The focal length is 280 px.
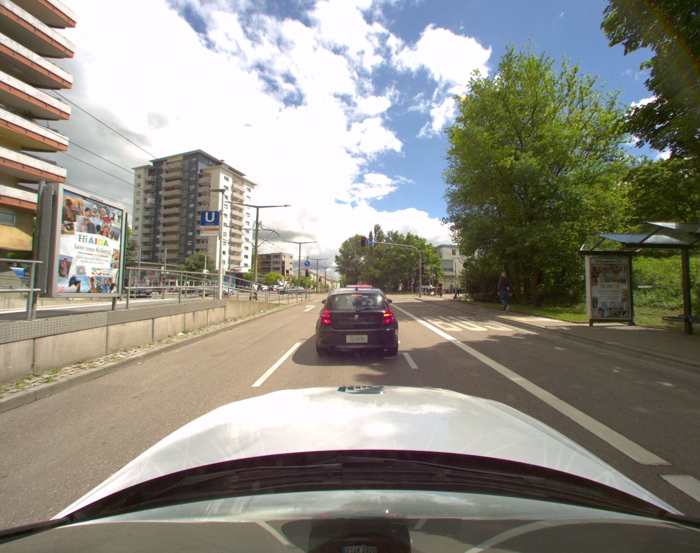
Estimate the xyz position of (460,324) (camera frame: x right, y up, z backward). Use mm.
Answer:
(3976, -1703, -9985)

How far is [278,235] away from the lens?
31.1 metres

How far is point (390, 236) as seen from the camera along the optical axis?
72104 millimetres

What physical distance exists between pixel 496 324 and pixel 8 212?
112 ft

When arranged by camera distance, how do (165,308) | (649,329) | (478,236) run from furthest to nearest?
1. (478,236)
2. (649,329)
3. (165,308)

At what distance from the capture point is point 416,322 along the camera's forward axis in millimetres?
10559

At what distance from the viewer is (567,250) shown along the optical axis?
15.0 metres

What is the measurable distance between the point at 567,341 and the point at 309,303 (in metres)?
17.6

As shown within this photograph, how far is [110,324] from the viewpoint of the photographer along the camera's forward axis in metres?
5.62

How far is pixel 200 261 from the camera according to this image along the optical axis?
6233 cm

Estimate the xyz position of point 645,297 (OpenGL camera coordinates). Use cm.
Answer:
(1357, -93, -1250)

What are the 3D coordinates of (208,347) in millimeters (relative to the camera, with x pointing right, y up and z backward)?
(-3423, -1692, -6918)

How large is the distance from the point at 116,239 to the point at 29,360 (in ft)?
8.40

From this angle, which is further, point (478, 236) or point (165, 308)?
point (478, 236)

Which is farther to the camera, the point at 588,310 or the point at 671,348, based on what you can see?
the point at 588,310

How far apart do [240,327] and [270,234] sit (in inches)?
822

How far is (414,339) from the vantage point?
7401mm

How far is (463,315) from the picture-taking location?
507 inches

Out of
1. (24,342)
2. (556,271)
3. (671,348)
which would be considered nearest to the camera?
(24,342)

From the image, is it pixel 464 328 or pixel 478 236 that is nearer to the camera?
pixel 464 328

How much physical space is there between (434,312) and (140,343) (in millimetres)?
11944

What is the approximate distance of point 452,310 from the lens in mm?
15376

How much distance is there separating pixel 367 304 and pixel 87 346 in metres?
5.33
